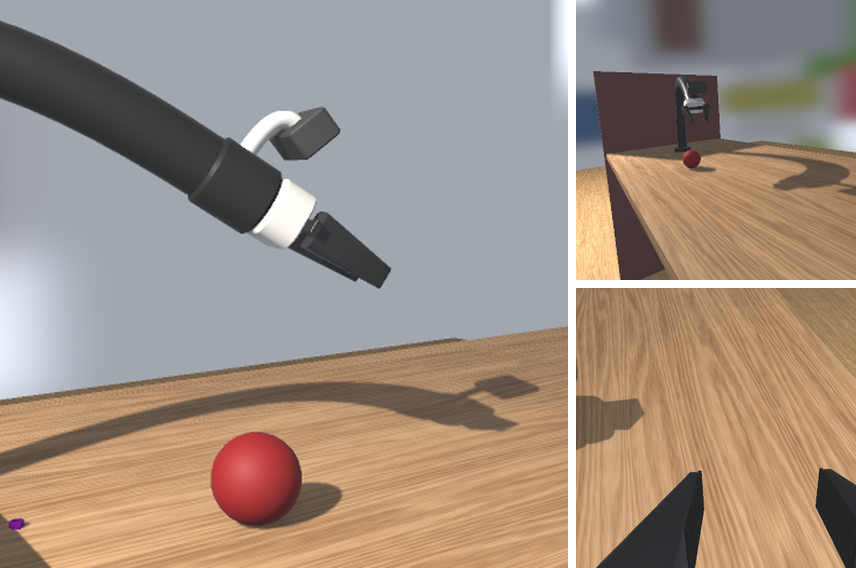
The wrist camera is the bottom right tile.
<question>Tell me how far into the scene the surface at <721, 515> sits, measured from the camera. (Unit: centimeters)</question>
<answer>Somewhere near 27.3 cm.</answer>
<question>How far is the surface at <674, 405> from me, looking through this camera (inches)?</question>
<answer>Approximately 14.8 in.</answer>
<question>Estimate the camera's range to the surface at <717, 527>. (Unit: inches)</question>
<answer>Around 10.5 in.</answer>
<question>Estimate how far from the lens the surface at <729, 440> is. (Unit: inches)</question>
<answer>It's roughly 13.0 in from the lens.</answer>
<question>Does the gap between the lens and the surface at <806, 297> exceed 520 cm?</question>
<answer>No.</answer>
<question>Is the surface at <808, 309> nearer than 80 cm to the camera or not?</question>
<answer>No.</answer>
